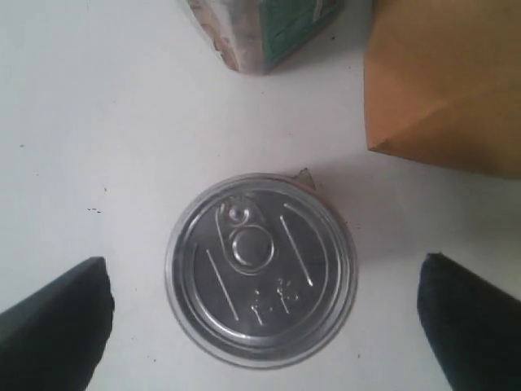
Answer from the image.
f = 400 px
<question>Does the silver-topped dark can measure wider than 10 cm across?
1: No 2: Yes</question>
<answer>1</answer>
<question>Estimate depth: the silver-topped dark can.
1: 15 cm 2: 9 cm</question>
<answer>1</answer>
